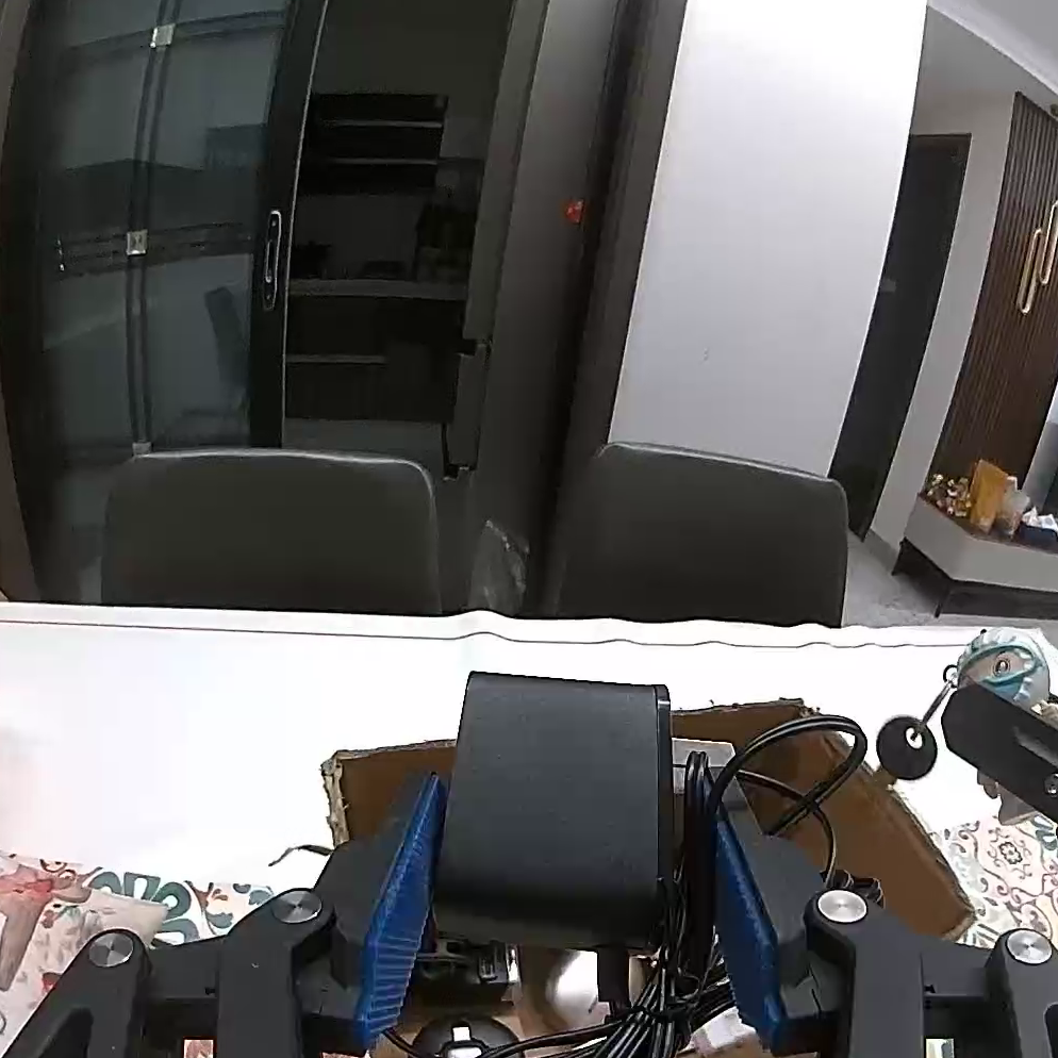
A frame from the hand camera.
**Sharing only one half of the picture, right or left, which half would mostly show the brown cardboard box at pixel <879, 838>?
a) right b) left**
a)

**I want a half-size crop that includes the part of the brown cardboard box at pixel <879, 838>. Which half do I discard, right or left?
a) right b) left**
b)

